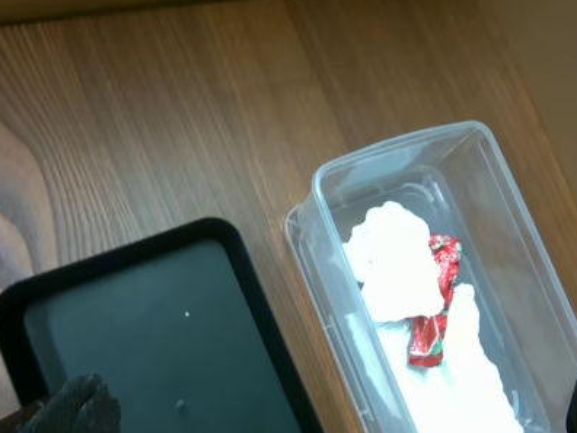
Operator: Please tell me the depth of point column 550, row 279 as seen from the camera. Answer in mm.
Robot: 399
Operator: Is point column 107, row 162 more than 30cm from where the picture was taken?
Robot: Yes.
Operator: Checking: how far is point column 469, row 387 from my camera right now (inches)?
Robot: 17.4
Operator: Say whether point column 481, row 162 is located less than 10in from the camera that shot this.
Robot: No.
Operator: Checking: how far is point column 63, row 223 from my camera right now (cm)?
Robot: 41.7
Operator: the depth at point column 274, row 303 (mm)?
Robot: 438
